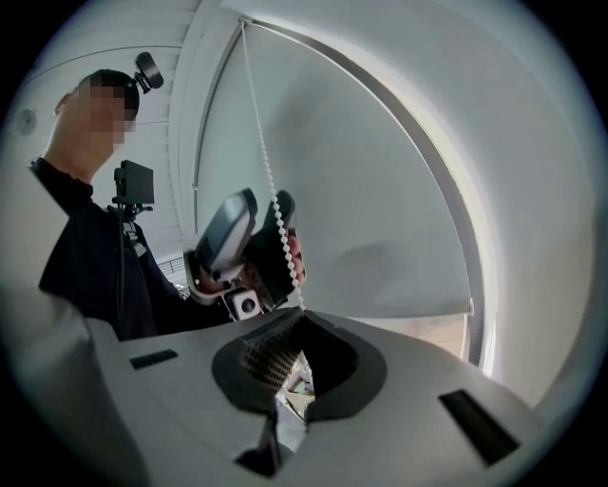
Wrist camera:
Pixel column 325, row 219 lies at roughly 32.6 cm from the camera.
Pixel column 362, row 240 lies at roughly 27.9 cm from the camera.
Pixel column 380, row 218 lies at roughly 24.1 cm from the camera.
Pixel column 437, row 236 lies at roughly 18.1 cm from the camera.
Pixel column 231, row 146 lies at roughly 57.8 cm from the camera.
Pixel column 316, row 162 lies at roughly 29.7 cm from the camera.
